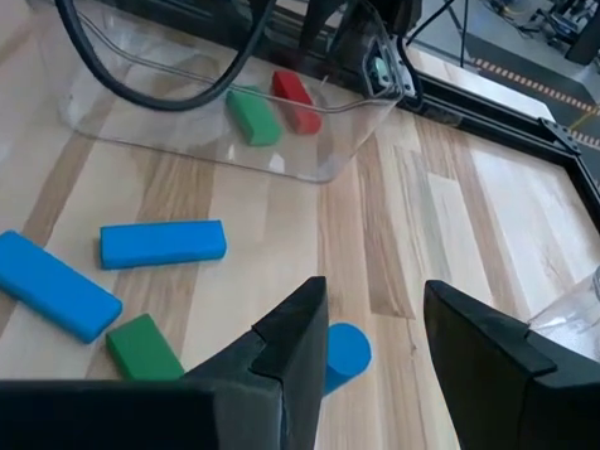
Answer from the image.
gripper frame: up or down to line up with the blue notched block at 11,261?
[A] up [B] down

[B] down

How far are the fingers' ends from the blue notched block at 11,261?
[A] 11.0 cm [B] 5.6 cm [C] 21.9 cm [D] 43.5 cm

[C] 21.9 cm

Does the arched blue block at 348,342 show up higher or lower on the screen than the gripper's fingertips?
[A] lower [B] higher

[A] lower

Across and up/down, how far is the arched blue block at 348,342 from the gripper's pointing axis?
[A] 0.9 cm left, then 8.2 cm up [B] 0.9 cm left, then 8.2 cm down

[B] 0.9 cm left, then 8.2 cm down

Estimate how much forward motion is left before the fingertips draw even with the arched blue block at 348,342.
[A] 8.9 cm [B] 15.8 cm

[A] 8.9 cm

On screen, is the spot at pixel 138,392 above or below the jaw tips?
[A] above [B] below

[B] below

